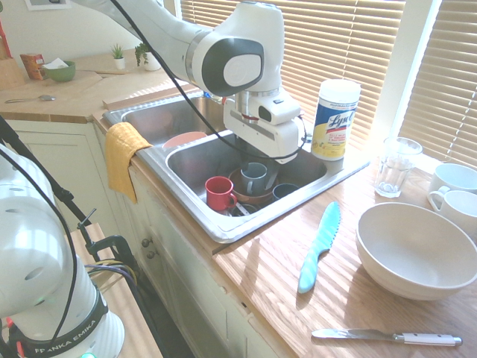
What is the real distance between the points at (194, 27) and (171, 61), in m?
0.066
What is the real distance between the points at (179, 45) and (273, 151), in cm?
24.2
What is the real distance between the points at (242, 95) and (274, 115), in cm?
7.4
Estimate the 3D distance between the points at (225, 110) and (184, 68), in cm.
18.6
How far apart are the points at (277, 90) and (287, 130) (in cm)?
7.3
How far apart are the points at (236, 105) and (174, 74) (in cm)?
12.5
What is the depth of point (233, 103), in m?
0.599
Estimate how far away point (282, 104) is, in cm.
50.8
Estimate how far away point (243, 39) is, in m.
0.424
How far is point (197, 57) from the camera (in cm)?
42.4
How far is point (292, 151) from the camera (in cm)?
53.4
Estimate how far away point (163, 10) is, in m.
0.447
